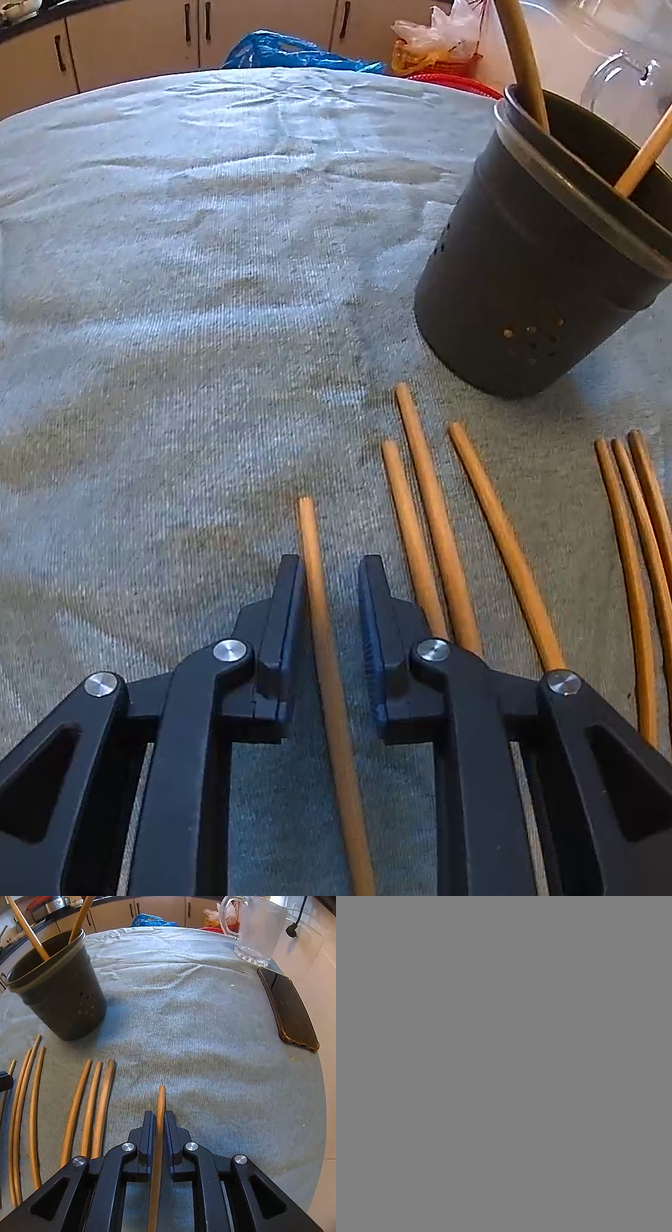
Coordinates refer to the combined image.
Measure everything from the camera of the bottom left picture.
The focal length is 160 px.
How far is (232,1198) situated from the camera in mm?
46

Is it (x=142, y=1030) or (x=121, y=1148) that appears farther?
(x=142, y=1030)

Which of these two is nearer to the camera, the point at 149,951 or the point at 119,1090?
the point at 119,1090

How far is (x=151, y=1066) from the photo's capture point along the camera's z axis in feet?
0.465

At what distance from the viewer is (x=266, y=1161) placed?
0.106 meters

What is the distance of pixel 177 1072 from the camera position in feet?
0.460

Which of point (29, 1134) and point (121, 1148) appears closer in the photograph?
point (121, 1148)

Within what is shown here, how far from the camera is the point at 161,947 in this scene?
23.5cm

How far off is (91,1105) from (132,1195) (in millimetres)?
88

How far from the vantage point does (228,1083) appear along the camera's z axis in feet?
0.449

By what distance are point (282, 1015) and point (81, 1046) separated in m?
0.255

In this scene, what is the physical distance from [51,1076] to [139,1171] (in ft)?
0.464

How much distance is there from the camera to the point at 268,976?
0.206 meters

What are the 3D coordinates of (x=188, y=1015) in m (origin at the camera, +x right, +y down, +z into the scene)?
(0.022, -0.053, 0.166)

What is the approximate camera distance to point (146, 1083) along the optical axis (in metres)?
0.136

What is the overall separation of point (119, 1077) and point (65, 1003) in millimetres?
84

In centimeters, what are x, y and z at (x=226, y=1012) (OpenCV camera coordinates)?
(7.0, -6.1, 17.1)
